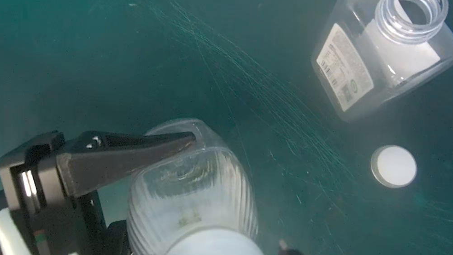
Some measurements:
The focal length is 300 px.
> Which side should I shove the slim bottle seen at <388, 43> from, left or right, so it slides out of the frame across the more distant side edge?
right
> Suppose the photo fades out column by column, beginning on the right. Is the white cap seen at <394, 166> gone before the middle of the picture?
yes
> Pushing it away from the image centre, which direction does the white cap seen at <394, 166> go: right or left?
right
